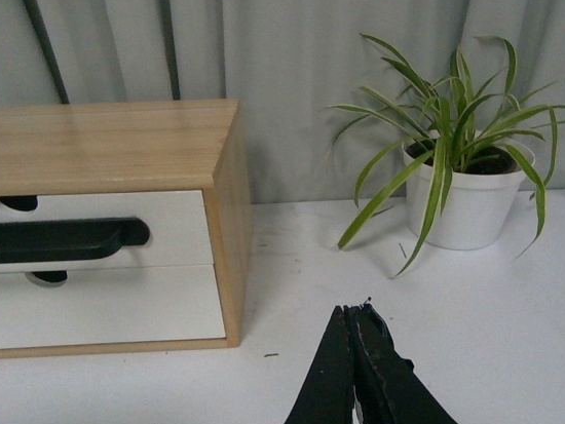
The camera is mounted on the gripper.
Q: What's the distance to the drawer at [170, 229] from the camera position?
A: 365 mm
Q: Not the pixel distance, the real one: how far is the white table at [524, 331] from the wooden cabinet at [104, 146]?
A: 491 mm
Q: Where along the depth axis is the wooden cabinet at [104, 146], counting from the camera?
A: 414 mm
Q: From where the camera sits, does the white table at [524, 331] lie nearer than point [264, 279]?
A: yes
